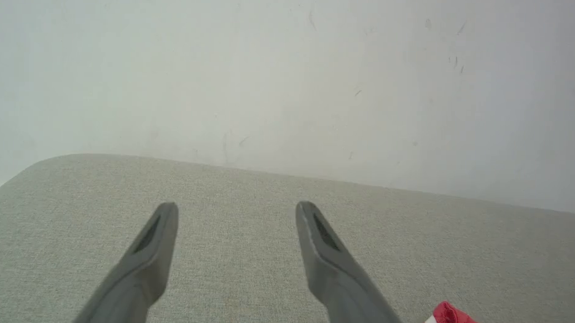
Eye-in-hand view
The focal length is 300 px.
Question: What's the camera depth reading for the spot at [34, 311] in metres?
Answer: About 0.201 m

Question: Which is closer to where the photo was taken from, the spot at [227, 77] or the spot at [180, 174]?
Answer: The spot at [180, 174]

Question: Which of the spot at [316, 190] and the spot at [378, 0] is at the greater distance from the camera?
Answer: The spot at [378, 0]

